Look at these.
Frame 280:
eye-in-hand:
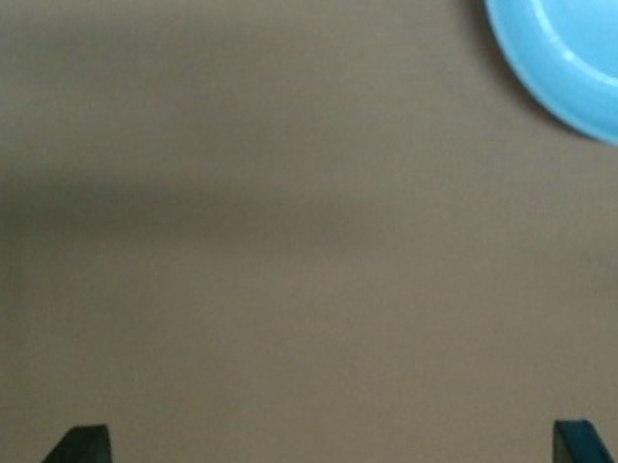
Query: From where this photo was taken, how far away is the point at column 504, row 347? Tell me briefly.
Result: About 43.2 centimetres from the camera.
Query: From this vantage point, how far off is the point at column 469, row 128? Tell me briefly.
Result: Somewhere near 39.2 centimetres.
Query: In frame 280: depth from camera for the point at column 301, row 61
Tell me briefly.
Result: Somewhere near 38.6 centimetres.
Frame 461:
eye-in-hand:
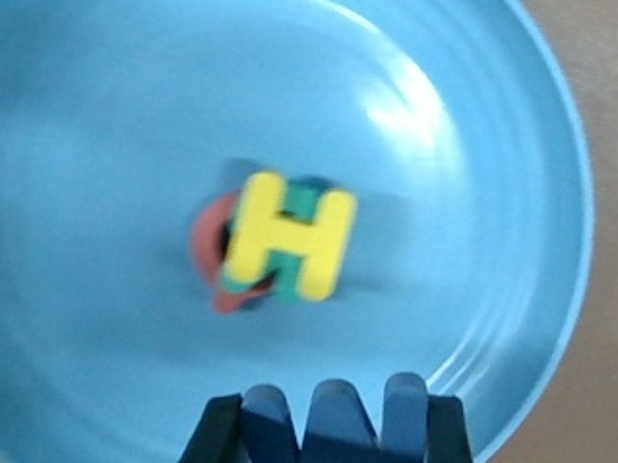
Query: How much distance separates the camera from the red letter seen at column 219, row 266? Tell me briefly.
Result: That's 22.7 centimetres.
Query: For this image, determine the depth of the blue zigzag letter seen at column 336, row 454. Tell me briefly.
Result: That's 15.3 centimetres.
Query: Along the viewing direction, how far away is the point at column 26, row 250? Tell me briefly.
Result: Looks like 23.4 centimetres.
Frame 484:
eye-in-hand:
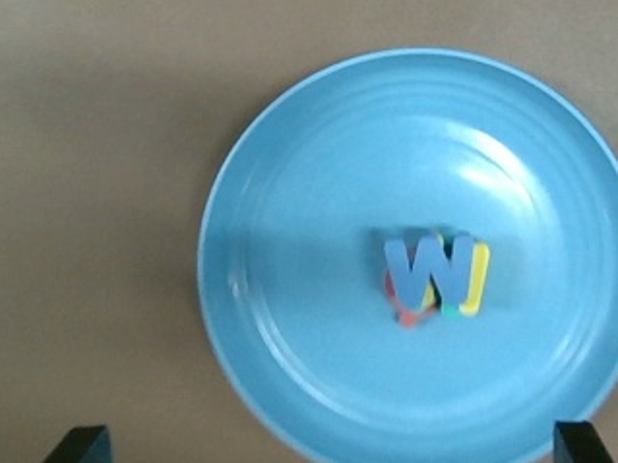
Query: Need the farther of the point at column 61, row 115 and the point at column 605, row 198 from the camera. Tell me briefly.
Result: The point at column 61, row 115 is deeper.
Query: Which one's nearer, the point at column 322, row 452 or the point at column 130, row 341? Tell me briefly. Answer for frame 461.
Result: Closer: the point at column 322, row 452
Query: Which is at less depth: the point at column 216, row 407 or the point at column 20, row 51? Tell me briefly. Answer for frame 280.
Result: The point at column 20, row 51, I think.
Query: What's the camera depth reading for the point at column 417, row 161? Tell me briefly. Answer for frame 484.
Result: About 34.2 centimetres.
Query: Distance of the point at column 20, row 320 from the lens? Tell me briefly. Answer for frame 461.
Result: I'd estimate 23.6 centimetres.
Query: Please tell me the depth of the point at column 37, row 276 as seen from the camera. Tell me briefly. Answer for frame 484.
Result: 38.8 centimetres, roughly.
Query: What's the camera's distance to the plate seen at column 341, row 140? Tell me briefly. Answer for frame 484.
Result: It's 34.4 centimetres away.
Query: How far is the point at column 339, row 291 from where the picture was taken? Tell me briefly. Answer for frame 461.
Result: Roughly 23.5 centimetres.
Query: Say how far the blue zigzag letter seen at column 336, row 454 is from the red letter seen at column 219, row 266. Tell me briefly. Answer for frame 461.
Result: approx 8.7 centimetres
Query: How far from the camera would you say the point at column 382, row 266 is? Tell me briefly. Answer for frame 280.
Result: Depth: 41.9 centimetres.
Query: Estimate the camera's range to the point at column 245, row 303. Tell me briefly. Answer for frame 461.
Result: The point at column 245, row 303 sits about 23.7 centimetres away.
